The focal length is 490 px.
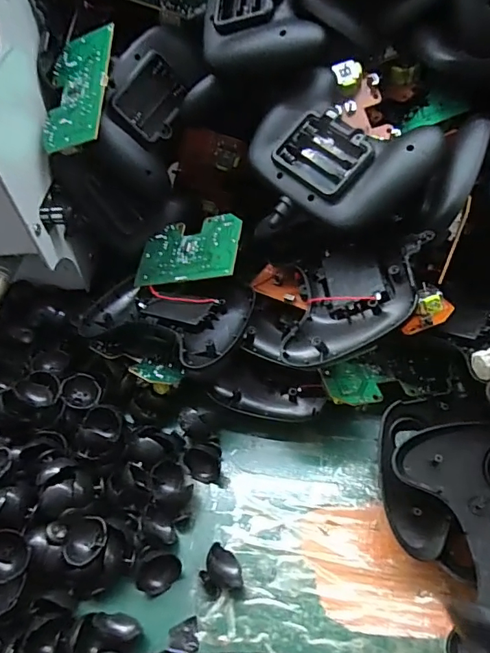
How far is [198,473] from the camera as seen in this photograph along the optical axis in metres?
0.326

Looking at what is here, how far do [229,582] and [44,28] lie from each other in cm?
40.7

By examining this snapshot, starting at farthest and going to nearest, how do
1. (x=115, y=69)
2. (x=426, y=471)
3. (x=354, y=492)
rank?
(x=115, y=69), (x=354, y=492), (x=426, y=471)

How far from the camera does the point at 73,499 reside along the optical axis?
0.293 m

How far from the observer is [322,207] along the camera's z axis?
311 millimetres

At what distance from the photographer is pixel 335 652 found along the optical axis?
0.864 ft

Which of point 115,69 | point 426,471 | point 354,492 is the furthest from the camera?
point 115,69

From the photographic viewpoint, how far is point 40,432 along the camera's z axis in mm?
323

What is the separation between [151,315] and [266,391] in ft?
0.335

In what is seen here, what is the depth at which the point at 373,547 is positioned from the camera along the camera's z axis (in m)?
0.297

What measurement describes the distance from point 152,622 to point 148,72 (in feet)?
1.218

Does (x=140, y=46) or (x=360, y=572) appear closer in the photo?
(x=360, y=572)

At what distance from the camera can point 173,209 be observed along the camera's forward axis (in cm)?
42.1

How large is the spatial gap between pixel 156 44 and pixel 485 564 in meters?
0.407

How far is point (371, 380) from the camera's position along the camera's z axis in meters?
0.331

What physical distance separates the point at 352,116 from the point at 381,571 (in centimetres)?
30.2

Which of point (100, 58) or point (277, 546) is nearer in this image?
point (277, 546)

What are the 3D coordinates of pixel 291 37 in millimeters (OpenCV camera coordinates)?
(30, -185, 312)

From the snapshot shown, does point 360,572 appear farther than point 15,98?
No

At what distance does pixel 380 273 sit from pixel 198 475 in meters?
0.179

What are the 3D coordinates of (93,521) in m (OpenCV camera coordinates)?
(-0.092, 0.118, 0.293)

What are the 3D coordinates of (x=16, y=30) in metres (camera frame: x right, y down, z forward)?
(-0.156, -0.202, 0.332)

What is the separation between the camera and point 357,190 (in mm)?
302
